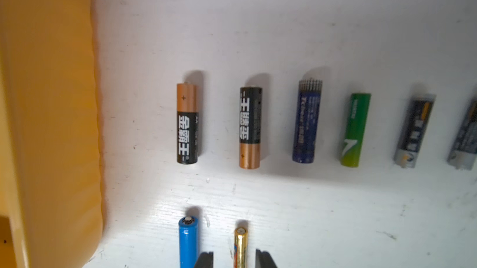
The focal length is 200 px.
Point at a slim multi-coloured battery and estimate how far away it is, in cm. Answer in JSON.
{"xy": [358, 98], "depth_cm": 11.5}
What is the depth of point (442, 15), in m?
0.110
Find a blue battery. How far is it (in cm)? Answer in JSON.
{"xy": [189, 221], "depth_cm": 14.0}
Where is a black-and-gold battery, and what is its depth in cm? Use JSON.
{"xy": [250, 94], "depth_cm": 11.5}
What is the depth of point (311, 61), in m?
0.120
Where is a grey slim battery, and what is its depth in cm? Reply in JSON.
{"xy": [421, 104], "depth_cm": 11.3}
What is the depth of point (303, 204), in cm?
13.8
